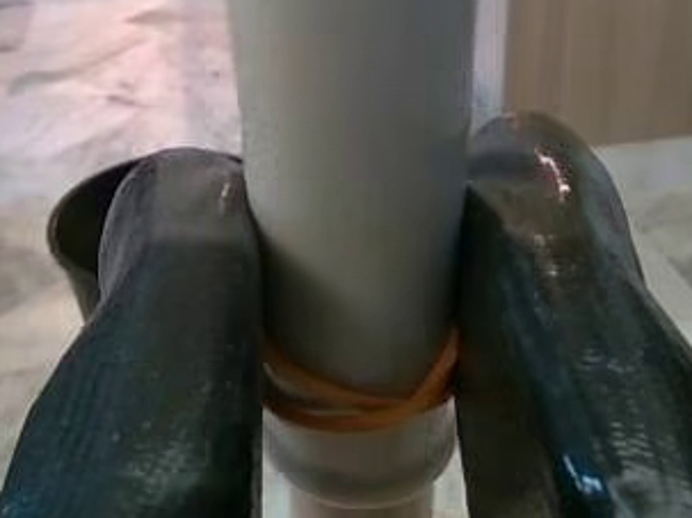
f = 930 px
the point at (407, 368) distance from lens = 9 centimetres
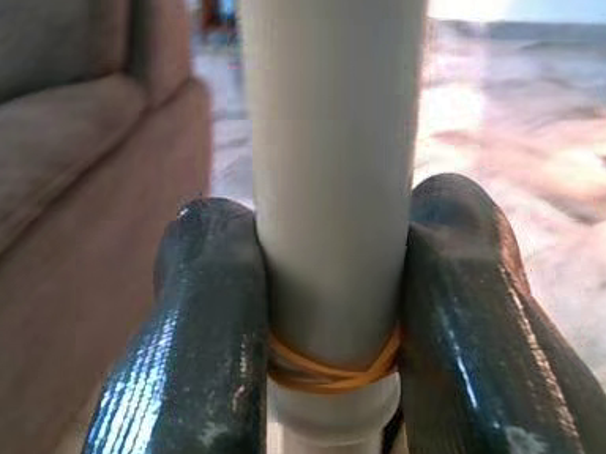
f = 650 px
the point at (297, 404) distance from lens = 10 centimetres
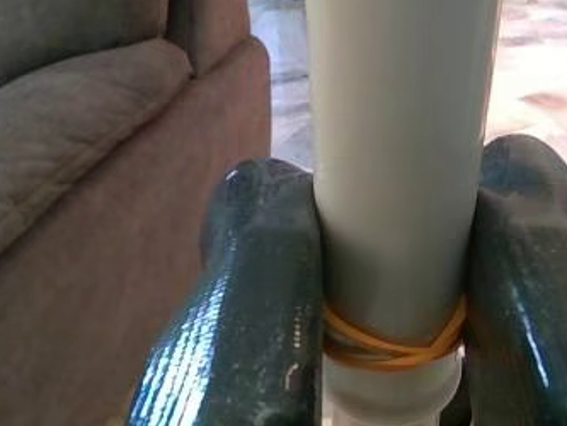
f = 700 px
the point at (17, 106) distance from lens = 84 centimetres
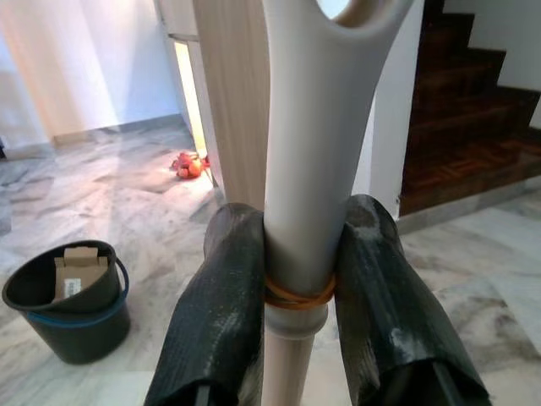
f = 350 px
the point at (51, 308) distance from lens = 84 centimetres
